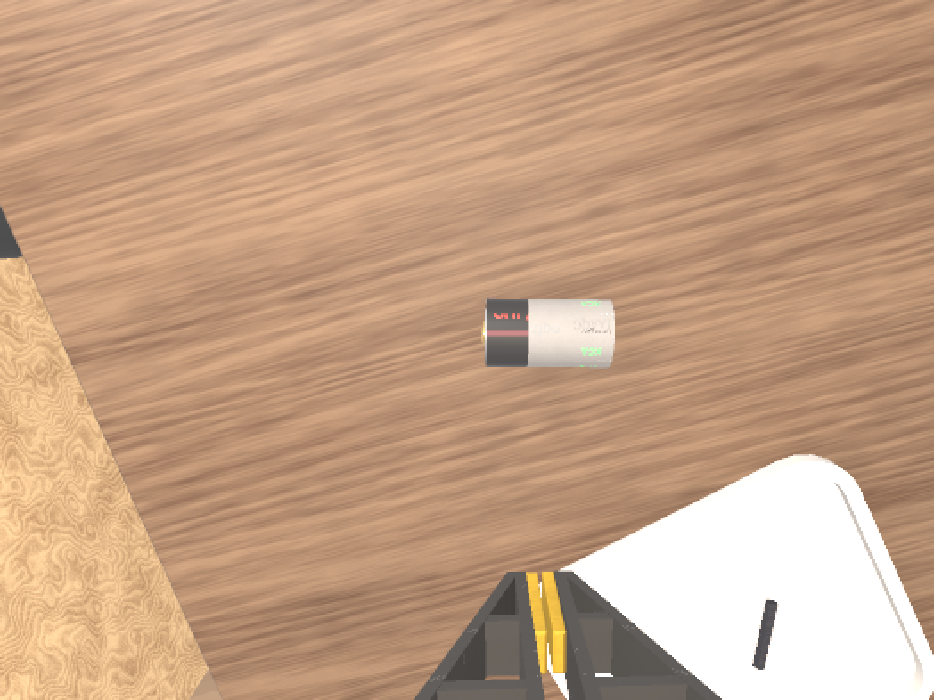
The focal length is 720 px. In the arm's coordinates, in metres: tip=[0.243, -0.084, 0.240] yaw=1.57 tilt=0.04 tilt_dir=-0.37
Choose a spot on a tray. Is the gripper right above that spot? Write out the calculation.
Tray: pixel (819, 583)
Going straight down, the gripper lands at: (511, 362)
Error right in the picture: about 0.173 m
Error up in the picture: about -0.129 m
Picture right, in the arm's axes = (cos(yaw), sin(yaw)) = (cos(1.57), sin(1.57)) = (0.001, 1.000)
Picture up, in the arm's axes = (-sin(yaw), cos(yaw)) = (-1.000, 0.001)
Move = error right * picture right + error up * picture up = 0.173 * (0.001, 1.000) + (-0.129) * (-1.000, 0.001) = (0.129, 0.173) m
New position = tip + move = (0.243, -0.084) + (0.129, 0.173) = (0.372, 0.089) m
Length of the move = sqrt(0.129^2 + 0.173^2) = 0.216 m
Lined up (within 0.02 m)? 0.216 >= 0.02, so no
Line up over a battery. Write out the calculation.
Battery: pixel (549, 332)
Going straight down, the gripper lands at: (511, 362)
Error right in the picture: about 0.017 m
Error up in the picture: about 0.020 m
Picture right, in the arm's axes = (cos(yaw), sin(yaw)) = (cos(1.57), sin(1.57)) = (0.001, 1.000)
Picture up, in the arm's axes = (-sin(yaw), cos(yaw)) = (-1.000, 0.001)
Move = error right * picture right + error up * picture up = 0.017 * (0.001, 1.000) + 0.020 * (-1.000, 0.001) = (-0.020, 0.017) m
New position = tip + move = (0.243, -0.084) + (-0.020, 0.017) = (0.223, -0.067) m
Length of the move = sqrt((-0.020)^2 + 0.017^2) = 0.026 m
Lined up to begin with (within 0.02 m)? 0.026 >= 0.02, so no
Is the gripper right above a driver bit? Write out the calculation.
Driver bit: pixel (765, 634)
Going straight down, the gripper lands at: (511, 362)
Error right in the picture: about 0.143 m
Error up in the picture: about -0.158 m
Picture right, in the arm's axes = (cos(yaw), sin(yaw)) = (cos(1.57), sin(1.57)) = (0.001, 1.000)
Picture up, in the arm's axes = (-sin(yaw), cos(yaw)) = (-1.000, 0.001)
Move = error right * picture right + error up * picture up = 0.143 * (0.001, 1.000) + (-0.158) * (-1.000, 0.001) = (0.158, 0.143) m
New position = tip + move = (0.243, -0.084) + (0.158, 0.143) = (0.401, 0.059) m
Length of the move = sqrt(0.158^2 + 0.143^2) = 0.213 m
Lined up (within 0.02 m)? 0.213 >= 0.02, so no
